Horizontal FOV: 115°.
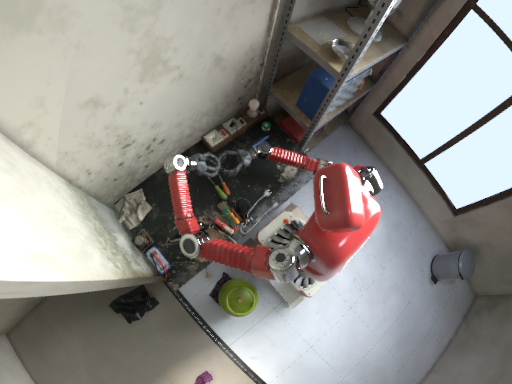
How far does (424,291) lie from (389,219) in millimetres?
747

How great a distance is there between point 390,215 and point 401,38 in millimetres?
1386

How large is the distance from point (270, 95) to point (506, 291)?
270.5 cm

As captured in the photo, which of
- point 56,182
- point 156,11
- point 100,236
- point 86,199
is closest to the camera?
point 156,11

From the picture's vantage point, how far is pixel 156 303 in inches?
60.27

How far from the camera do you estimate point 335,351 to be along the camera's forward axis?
156.4 centimetres

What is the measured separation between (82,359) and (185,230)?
5.072ft

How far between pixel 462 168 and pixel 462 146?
187mm

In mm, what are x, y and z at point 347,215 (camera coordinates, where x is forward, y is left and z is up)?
(619, -233, -60)

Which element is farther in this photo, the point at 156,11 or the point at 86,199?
the point at 86,199

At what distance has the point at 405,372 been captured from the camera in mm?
1538

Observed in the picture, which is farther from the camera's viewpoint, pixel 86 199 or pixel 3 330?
pixel 3 330

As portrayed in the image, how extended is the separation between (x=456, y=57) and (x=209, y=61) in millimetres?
1391

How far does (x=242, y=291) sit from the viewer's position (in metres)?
1.429

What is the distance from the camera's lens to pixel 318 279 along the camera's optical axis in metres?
0.930

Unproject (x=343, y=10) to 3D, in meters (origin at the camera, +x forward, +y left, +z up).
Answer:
(1.159, -0.508, 1.053)

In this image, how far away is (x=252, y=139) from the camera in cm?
149.5

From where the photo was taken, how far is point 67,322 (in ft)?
4.488

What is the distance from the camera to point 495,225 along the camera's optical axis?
4.358ft

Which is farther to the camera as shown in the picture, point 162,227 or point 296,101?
point 296,101

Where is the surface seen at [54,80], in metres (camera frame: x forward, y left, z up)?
(0.498, 0.552, 0.306)

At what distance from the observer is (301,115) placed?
1431 mm

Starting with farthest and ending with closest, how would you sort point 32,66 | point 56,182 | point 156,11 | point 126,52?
point 56,182
point 126,52
point 156,11
point 32,66
